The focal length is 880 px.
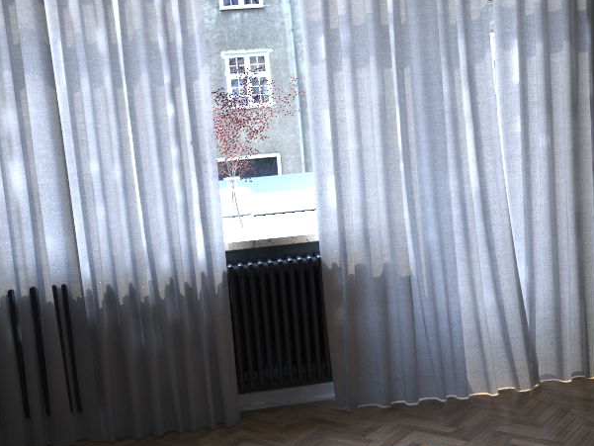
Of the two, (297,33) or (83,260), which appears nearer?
(83,260)

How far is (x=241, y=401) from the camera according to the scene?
426 centimetres

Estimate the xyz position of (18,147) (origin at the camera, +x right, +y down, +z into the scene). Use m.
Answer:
(-1.21, -0.33, 3.85)

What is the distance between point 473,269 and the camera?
406 centimetres

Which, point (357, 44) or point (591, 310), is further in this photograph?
point (591, 310)

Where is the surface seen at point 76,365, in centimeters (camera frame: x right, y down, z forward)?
(-99, 64, 398)

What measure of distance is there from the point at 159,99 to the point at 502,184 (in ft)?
5.32

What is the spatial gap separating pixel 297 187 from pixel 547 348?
1.46 meters

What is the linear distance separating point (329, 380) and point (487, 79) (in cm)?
163

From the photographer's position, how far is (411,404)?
13.6 ft

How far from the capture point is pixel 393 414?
4031 mm

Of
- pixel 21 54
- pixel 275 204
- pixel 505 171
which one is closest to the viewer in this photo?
pixel 21 54

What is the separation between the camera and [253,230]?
417cm

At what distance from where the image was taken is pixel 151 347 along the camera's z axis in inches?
156

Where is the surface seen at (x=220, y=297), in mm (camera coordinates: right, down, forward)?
(-344, 336, 3979)

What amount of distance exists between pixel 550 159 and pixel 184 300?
1825mm

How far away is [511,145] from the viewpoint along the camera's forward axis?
4078 mm

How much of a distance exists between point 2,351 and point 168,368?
0.73 meters

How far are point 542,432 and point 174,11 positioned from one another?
2.40m

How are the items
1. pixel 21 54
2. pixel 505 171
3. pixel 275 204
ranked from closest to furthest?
pixel 21 54, pixel 505 171, pixel 275 204

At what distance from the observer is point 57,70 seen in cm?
377

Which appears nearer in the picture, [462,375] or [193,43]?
[193,43]

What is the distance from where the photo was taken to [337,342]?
4.11 m
